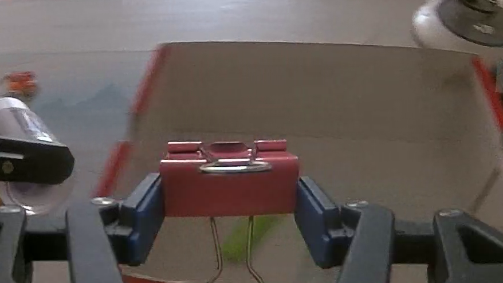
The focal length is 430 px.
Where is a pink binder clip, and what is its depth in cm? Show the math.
Location: (220, 179)
Opposite edges: (161, 180), (298, 177)
Span in pixels = sqrt((298 - 161)^2 + (180 - 177)^2) = 137 px
Real span: about 4.1 cm
Distance from the camera = focal length * real span / span in pixels = 430 * 4.1 / 137 = 12.9 cm
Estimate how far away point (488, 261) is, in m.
0.073
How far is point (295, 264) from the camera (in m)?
0.298
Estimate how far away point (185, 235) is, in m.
0.323
